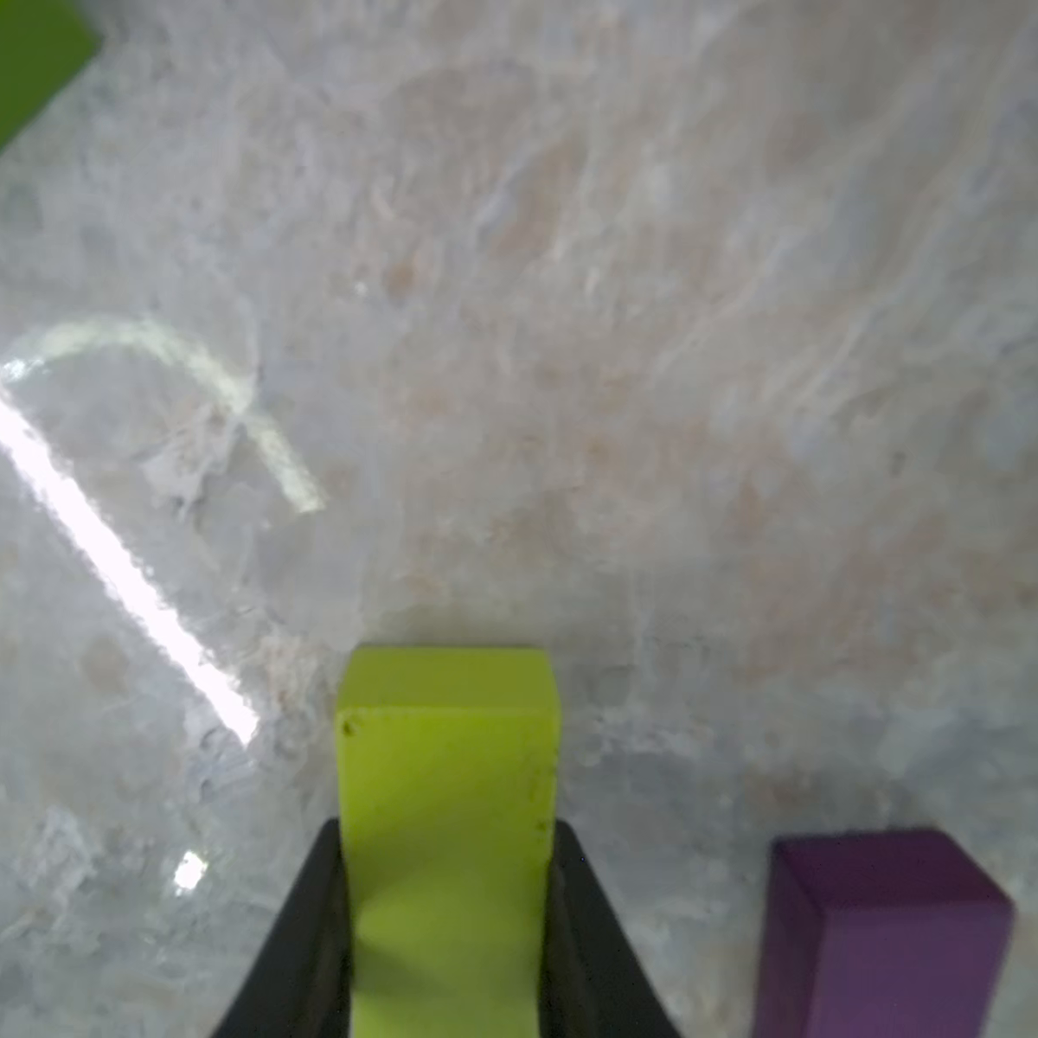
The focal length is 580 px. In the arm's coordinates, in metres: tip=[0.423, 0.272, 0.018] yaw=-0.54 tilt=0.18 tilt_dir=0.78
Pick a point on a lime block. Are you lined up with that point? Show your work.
Lime block: pixel (451, 737)
Spot straight below the gripper: (456, 850)
Gap right in the image ≈ -0.001 m
Gap up in the image ≈ 0.029 m
Image right, in the arm's axes = (cos(yaw), sin(yaw)) = (cos(-0.54), sin(-0.54)) = (0.858, -0.514)
Image up, in the arm's axes = (-sin(yaw), cos(yaw)) = (0.514, 0.858)
Move = gap right × image right + gap up × image up = -0.001 × (0.858, -0.514) + 0.029 × (0.514, 0.858) = (0.014, 0.025) m
Goal = tip + move = (0.423, 0.272) + (0.014, 0.025) = (0.437, 0.297) m
Distance to move = √(0.014² + 0.025²) = 0.029 m
Lined up (within 0.02 m)? 0.029 ≥ 0.02, so no
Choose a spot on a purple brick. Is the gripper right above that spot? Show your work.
Purple brick: pixel (881, 934)
Spot straight below the gripper: (456, 850)
Gap right in the image ≈ 0.066 m
Gap up in the image ≈ -0.007 m
Image right, in the arm's axes = (cos(yaw), sin(yaw)) = (cos(-0.54), sin(-0.54)) = (0.858, -0.514)
Image up, in the arm's axes = (-sin(yaw), cos(yaw)) = (0.514, 0.858)
Move = gap right × image right + gap up × image up = 0.066 × (0.858, -0.514) + (-0.007) × (0.514, 0.858) = (0.053, -0.040) m
Goal = tip + move = (0.423, 0.272) + (0.053, -0.040) = (0.476, 0.232) m
Distance to move = √(0.053² + (-0.040)²) = 0.066 m
Lined up (within 0.02 m)? 0.066 ≥ 0.02, so no
